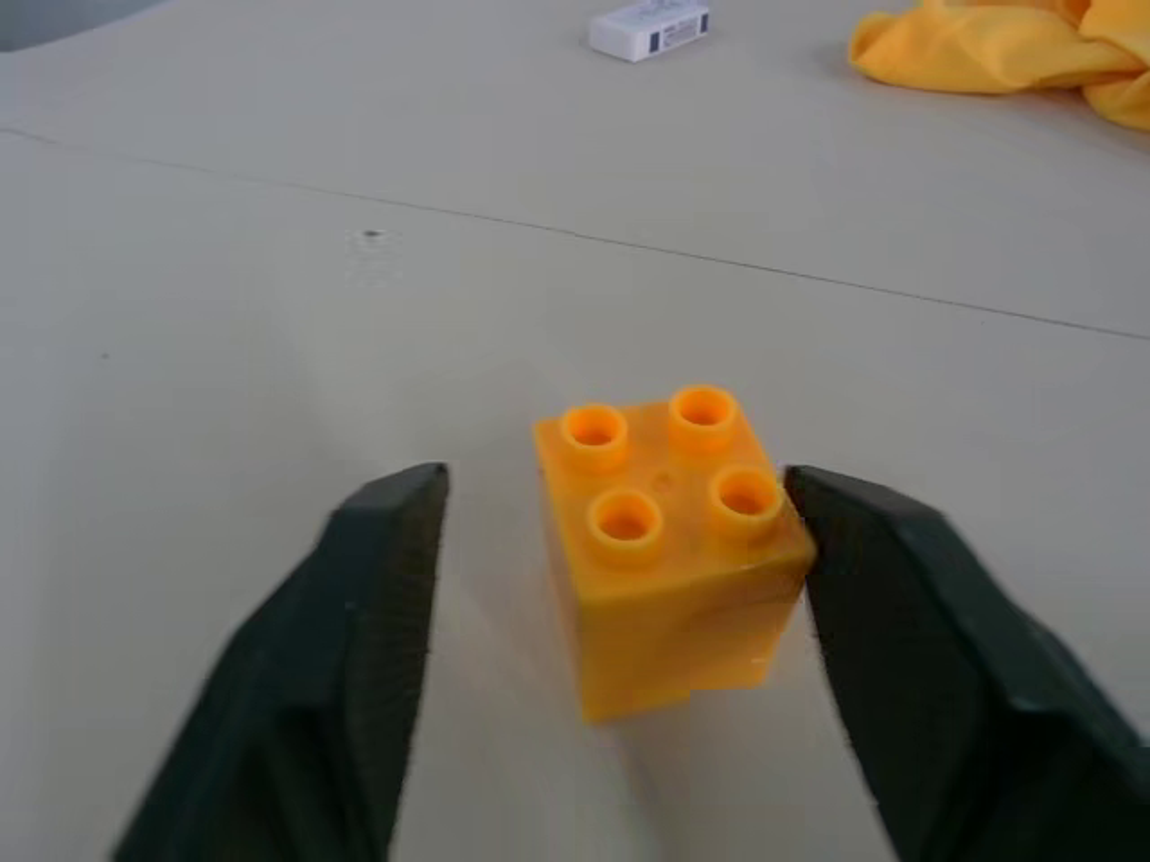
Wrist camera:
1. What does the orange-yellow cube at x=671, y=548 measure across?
About 1.3 in.
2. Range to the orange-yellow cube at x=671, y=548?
About 3.6 in.
